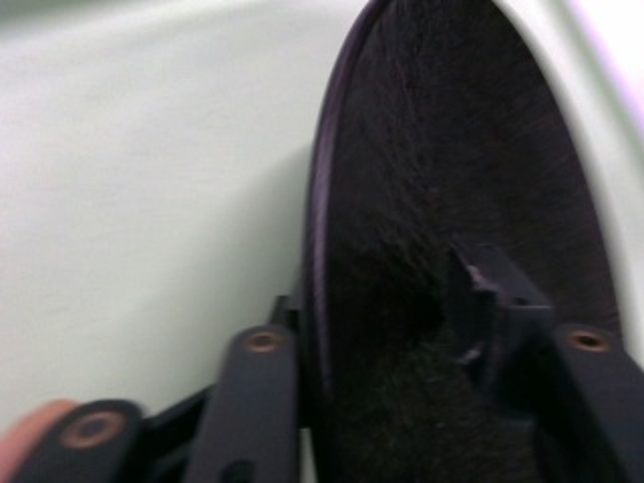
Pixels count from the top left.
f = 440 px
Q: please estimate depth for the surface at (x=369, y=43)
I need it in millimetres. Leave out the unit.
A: 91
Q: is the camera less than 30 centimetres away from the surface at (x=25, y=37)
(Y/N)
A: Y
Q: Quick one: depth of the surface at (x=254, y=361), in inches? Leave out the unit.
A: 2.7
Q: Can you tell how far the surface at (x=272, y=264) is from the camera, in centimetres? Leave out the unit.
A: 14.0
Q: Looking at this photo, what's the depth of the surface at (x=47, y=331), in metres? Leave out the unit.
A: 0.113
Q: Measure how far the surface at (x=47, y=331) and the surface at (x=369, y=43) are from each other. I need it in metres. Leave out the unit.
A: 0.102
